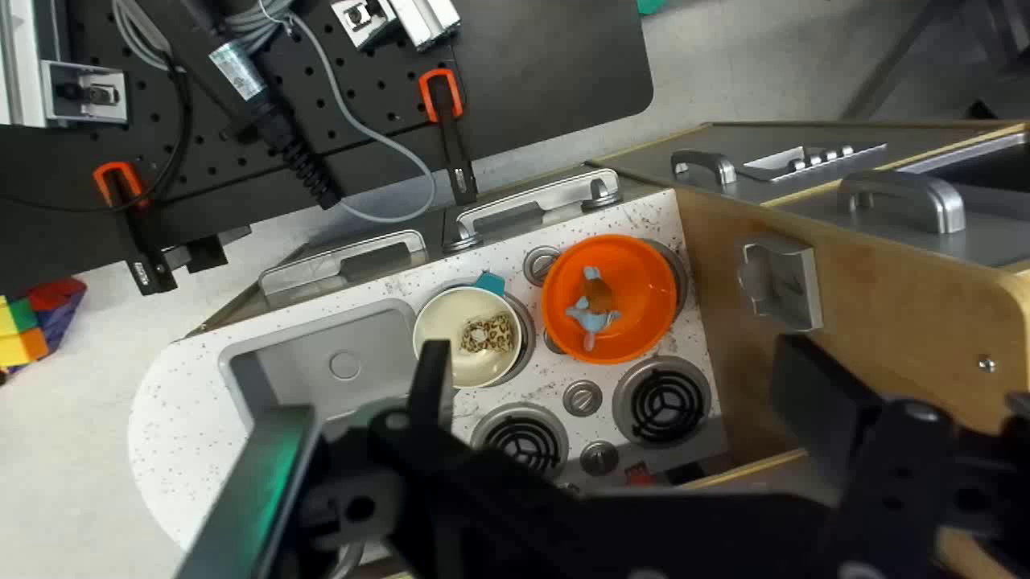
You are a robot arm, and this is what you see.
Determine the physical width of the orange bowl. Answer: 159 mm
What distance is the orange bowl from the camera at? Answer: 689 mm
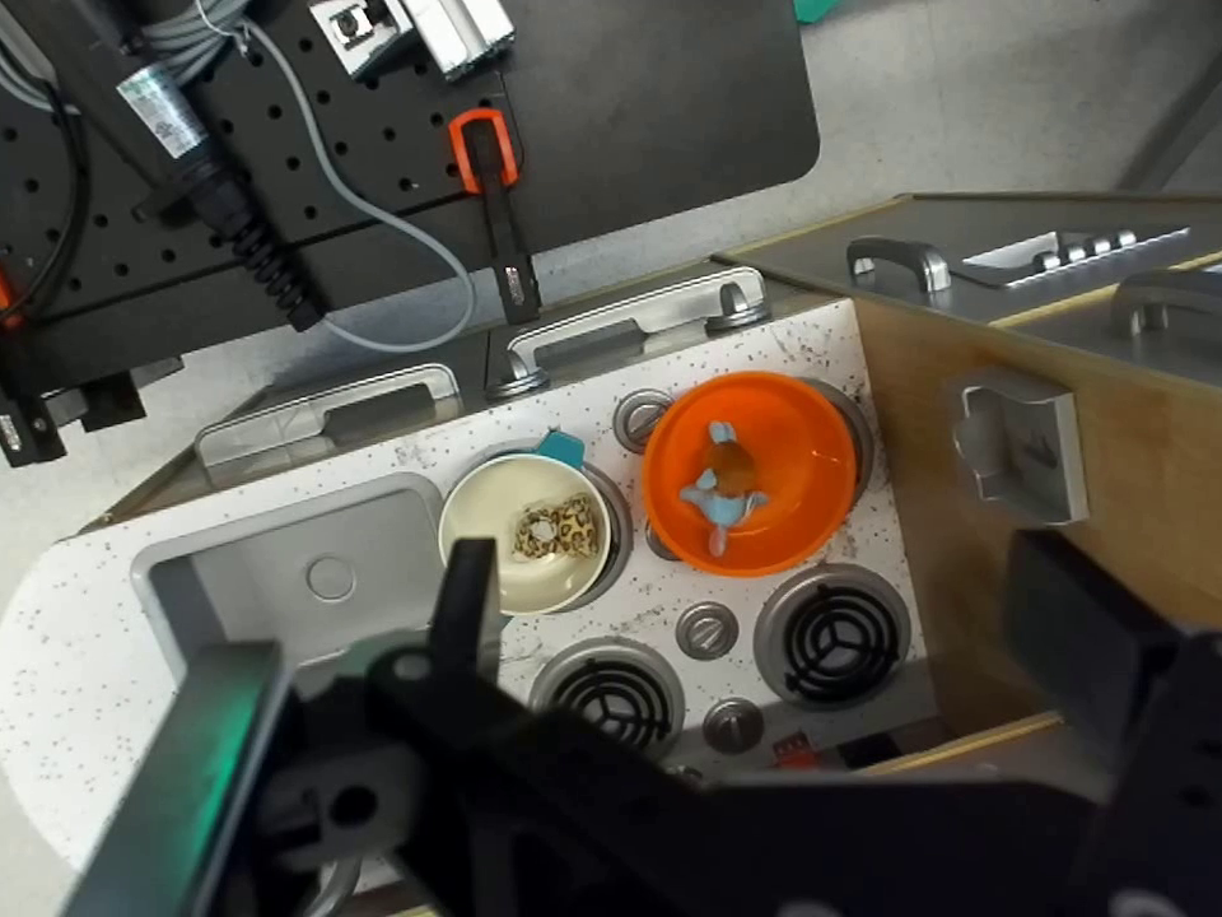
What distance is the cream pot from the camera at? Answer: 725 mm
